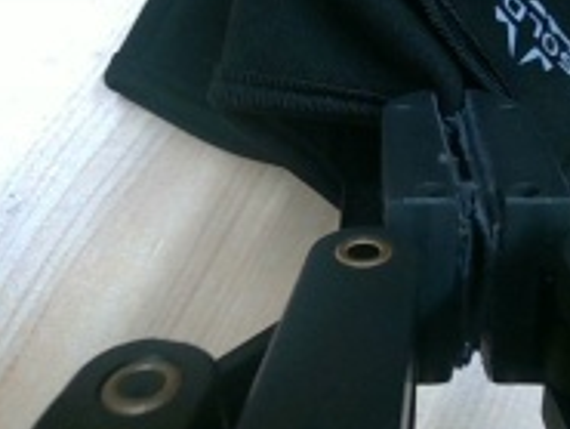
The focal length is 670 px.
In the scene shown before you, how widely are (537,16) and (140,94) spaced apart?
0.287ft

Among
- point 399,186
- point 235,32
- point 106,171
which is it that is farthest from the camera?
point 106,171

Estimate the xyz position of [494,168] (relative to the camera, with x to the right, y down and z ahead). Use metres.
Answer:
(0.027, -0.006, 0.084)

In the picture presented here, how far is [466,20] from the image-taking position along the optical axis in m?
0.106

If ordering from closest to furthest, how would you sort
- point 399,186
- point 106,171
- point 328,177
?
point 399,186
point 328,177
point 106,171

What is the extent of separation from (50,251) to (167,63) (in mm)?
47

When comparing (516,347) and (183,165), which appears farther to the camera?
(183,165)

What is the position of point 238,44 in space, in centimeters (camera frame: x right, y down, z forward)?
(-0.7, -2.7, 10.7)

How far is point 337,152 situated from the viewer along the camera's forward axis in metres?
0.127

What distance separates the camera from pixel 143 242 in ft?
0.509

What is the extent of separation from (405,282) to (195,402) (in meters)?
0.024

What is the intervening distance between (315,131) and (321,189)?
0.071 ft

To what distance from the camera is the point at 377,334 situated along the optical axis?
6.4cm

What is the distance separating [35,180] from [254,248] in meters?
0.049

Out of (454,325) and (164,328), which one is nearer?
(454,325)

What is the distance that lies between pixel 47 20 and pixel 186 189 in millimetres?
49

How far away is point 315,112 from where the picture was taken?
11.1cm

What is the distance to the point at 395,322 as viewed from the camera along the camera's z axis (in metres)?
0.066

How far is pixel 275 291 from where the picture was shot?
0.508ft

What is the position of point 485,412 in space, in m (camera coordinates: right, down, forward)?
(0.047, 0.046, 0.154)

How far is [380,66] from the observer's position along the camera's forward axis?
0.357 ft

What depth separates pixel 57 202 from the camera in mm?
155

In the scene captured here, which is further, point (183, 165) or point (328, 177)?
point (183, 165)
